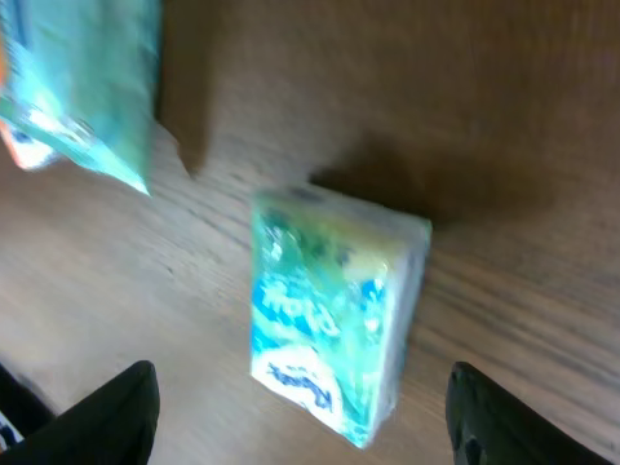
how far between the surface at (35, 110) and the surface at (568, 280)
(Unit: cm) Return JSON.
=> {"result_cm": 18.2}
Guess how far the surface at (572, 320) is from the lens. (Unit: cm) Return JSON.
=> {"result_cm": 11.3}
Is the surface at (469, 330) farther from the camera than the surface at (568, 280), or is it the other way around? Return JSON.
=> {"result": "surface at (469, 330)"}
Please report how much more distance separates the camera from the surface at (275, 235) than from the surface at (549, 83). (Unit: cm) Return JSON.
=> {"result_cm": 2.4}
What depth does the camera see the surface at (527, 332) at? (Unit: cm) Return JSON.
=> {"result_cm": 12.1}
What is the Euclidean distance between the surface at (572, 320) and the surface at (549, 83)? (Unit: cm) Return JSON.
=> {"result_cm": 6.2}
